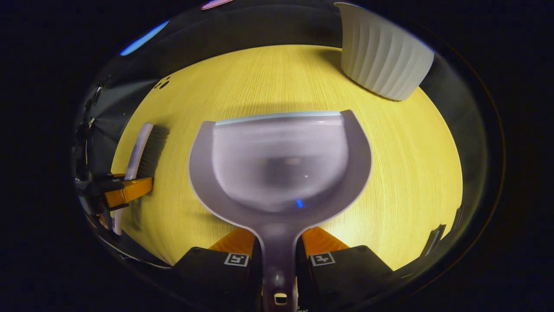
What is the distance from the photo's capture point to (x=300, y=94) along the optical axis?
0.737 feet

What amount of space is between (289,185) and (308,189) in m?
0.022

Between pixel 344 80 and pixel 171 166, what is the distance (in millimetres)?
402

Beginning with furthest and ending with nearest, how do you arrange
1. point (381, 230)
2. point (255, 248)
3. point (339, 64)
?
point (339, 64)
point (381, 230)
point (255, 248)

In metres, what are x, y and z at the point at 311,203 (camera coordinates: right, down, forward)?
(0.038, 0.055, 0.145)

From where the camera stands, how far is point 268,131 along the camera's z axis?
0.565 feet

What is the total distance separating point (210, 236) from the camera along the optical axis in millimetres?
150

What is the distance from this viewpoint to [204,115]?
22.5 cm

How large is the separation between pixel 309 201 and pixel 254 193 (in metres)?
0.064

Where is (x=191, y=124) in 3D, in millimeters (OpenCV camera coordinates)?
(-164, -76, 220)

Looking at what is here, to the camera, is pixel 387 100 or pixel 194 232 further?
pixel 387 100

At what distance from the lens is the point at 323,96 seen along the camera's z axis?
0.220 metres

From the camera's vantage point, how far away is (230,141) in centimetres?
17.4

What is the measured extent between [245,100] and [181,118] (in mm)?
144

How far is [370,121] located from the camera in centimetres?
19.6

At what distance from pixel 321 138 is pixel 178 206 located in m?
0.241

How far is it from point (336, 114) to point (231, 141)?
0.145 meters

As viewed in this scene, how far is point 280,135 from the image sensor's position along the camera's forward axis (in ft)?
0.561

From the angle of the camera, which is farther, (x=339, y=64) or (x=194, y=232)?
(x=339, y=64)

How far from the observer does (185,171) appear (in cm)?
18.7

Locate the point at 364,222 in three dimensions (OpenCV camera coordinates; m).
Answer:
(0.117, 0.098, 0.143)

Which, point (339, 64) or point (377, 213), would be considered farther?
point (339, 64)

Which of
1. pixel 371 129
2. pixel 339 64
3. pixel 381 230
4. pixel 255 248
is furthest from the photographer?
pixel 339 64
